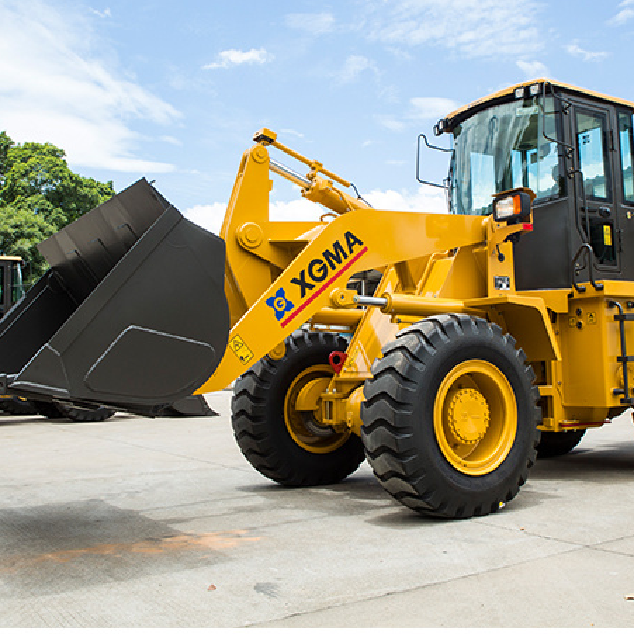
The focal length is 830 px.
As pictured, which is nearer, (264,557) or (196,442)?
(264,557)

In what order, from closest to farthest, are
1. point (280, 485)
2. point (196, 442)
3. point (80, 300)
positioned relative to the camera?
point (80, 300)
point (280, 485)
point (196, 442)

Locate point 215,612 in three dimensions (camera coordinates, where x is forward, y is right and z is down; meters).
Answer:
(3.58, -0.42, 1.23)

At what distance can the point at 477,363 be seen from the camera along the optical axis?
529 cm

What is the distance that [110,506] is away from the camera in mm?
6313

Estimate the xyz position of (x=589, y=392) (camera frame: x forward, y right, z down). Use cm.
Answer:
(643, 215, 60)

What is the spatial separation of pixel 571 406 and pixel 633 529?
6.07ft

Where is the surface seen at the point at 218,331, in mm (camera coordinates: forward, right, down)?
(4616, -539, 73)

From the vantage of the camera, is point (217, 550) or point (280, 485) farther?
point (280, 485)

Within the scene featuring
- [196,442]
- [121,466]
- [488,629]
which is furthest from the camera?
[196,442]

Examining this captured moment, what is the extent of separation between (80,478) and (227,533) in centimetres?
328

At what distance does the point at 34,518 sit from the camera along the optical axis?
592 cm

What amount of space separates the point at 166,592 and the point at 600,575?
200cm

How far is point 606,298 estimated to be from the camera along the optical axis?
21.5 ft

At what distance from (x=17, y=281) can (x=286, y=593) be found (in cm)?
1426

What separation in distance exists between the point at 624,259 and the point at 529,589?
398 cm

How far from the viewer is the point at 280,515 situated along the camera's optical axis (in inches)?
221

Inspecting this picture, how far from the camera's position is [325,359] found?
6.59 m

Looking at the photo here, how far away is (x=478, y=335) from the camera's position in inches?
207

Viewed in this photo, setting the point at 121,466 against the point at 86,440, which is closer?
the point at 121,466

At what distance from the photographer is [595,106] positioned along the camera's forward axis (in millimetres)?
6833

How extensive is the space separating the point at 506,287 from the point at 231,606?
370 cm

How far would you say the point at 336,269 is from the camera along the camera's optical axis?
220 inches
